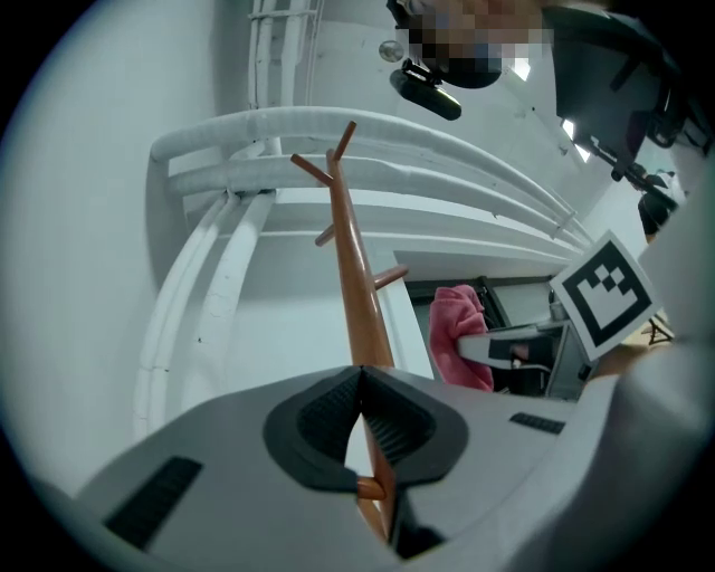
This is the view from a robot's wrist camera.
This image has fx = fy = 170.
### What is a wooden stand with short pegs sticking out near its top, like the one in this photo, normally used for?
It is normally used for hanging coats, hats or bags.

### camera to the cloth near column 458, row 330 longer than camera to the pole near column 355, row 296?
yes

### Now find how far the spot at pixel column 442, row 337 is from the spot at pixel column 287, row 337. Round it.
about 46cm

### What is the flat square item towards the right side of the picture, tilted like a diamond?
A black-and-white fiducial marker

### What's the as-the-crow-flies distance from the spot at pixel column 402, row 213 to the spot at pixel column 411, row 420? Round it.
about 81cm

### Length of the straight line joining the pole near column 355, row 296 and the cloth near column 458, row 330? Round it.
about 12cm

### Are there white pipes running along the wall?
Yes, there are white pipes running along the wall.

